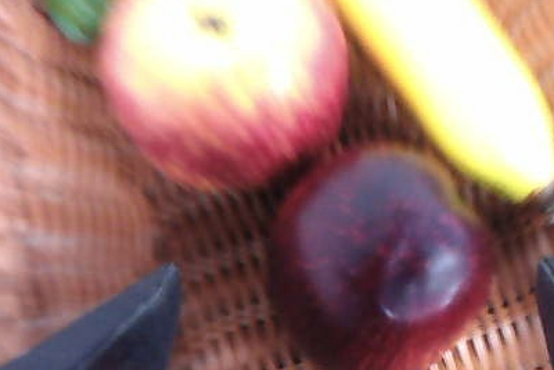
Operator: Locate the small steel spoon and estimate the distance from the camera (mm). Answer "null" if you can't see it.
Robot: null
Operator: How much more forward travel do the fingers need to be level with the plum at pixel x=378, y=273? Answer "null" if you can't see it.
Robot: 23 millimeters
